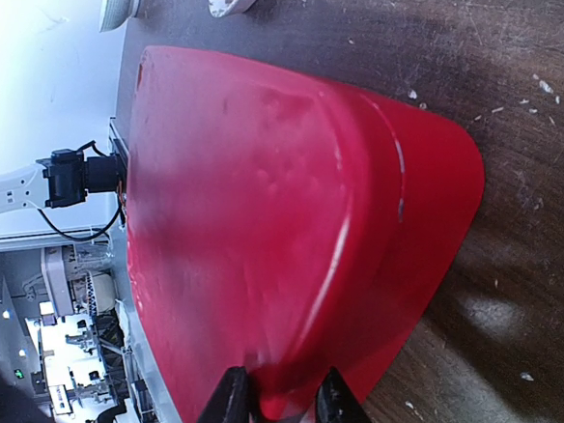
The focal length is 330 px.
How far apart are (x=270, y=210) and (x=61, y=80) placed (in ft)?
2.32

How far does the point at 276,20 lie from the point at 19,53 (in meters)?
0.64

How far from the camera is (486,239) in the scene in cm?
9.3

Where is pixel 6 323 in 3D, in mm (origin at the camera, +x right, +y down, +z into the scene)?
(-3564, 1469, 3028)

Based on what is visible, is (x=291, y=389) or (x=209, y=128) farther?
(x=209, y=128)

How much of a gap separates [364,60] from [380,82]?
13 mm

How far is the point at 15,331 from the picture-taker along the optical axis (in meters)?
3.09

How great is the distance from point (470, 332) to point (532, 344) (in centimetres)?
2.4

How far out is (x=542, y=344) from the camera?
7.6cm

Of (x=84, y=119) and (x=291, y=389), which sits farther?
(x=84, y=119)

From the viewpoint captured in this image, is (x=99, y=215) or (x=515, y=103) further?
(x=99, y=215)

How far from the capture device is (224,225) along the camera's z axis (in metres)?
0.09

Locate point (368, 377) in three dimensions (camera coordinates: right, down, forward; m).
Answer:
(0.034, 0.065, 0.115)

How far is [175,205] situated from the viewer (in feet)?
0.40

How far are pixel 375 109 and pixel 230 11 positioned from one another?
16.2cm

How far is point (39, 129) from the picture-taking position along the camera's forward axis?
1.841 feet

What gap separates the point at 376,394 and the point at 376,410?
10 mm

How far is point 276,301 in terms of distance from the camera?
6.9 centimetres

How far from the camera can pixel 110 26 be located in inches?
17.06

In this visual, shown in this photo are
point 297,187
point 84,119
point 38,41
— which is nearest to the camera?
point 297,187

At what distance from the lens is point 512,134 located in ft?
0.27

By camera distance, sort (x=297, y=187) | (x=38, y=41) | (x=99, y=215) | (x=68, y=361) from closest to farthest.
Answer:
(x=297, y=187) < (x=38, y=41) < (x=99, y=215) < (x=68, y=361)

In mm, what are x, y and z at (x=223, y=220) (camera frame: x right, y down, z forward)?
(-16, 3, 89)
